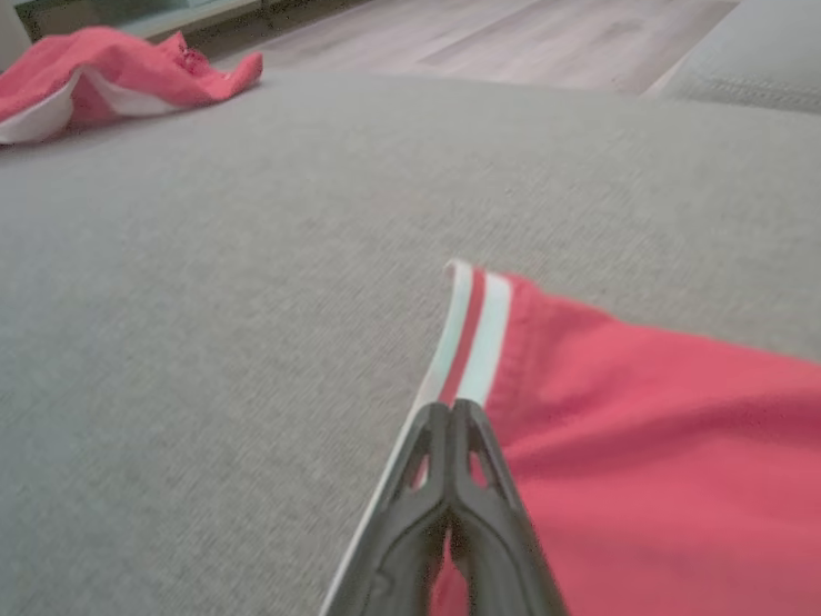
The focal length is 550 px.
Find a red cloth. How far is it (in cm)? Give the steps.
Location: (162, 76)
Opposite edges: (79, 31), (99, 123)
Size in the image = √((99 − 79)² + (123 − 31)²) = 94 px
True size ≈ 6.0 cm
Depth = focal length × true size ÷ size in the image = 550 × 6.0 ÷ 94 = 35.1 cm
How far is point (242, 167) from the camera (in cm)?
28.7
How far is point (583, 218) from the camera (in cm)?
20.7
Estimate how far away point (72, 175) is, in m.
0.322
